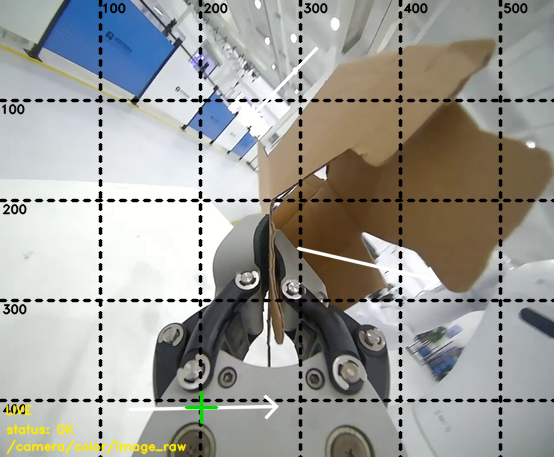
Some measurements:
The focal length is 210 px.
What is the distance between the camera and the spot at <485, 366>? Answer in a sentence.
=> The camera is 31.6 cm from the spot at <485, 366>.
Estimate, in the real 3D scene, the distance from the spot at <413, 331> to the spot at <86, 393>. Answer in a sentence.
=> I get 64.9 cm.
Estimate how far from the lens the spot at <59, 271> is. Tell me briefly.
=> Estimated at 24.8 cm.
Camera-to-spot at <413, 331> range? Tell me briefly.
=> 51.4 cm, roughly.
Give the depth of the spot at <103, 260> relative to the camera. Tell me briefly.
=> Roughly 30.9 cm from the viewpoint.
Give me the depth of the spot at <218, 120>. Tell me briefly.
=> Close to 475.9 cm.
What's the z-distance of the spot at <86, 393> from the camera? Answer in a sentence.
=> The depth is 18.9 cm.
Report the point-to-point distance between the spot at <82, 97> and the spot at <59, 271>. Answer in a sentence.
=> They're about 290.2 cm apart.
